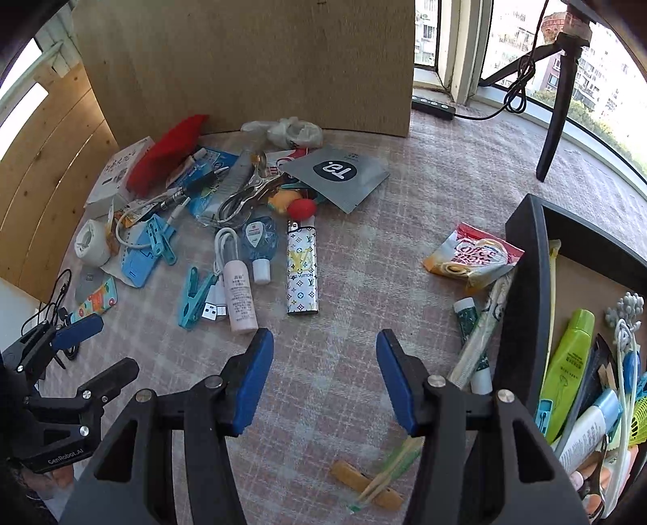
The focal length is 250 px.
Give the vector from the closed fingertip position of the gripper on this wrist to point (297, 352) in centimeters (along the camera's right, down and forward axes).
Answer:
(-2.0, 2.3, 4.1)

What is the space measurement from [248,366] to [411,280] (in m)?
0.133

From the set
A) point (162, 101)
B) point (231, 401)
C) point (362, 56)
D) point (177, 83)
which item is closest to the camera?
point (231, 401)

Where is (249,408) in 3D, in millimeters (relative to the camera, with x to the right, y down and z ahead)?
(-25, 47, 72)

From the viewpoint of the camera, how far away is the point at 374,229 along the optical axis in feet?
0.643

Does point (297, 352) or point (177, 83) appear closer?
point (297, 352)

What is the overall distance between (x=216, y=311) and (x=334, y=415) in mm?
117

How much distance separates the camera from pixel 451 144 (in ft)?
0.724

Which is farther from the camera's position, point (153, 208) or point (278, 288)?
point (153, 208)

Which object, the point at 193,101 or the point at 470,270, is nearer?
the point at 470,270

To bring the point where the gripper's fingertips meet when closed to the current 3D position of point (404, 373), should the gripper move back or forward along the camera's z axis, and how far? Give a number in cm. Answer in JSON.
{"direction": "back", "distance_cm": 5.1}

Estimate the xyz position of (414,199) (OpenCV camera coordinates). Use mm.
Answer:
(79, -61, 201)

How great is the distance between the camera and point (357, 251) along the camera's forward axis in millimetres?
191

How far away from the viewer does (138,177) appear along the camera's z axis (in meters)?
0.236

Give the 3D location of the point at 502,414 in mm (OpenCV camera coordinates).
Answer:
(54, 44, 51)

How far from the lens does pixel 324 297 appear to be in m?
0.182

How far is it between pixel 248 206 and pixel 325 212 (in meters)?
0.066

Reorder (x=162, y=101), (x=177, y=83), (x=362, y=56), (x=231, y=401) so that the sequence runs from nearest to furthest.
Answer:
1. (x=231, y=401)
2. (x=362, y=56)
3. (x=177, y=83)
4. (x=162, y=101)

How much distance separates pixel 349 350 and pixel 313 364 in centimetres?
2.7

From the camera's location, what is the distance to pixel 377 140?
23.4 cm

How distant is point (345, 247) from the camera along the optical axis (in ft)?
0.636

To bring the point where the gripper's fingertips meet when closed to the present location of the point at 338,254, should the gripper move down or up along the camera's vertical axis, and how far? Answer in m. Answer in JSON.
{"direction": "up", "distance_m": 0.048}

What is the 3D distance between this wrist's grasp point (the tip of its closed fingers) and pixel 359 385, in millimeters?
54

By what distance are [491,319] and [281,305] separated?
151mm

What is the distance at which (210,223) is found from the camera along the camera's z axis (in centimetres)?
21.1

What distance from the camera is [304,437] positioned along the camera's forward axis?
0.477ft

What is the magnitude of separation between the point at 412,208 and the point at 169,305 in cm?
23.6
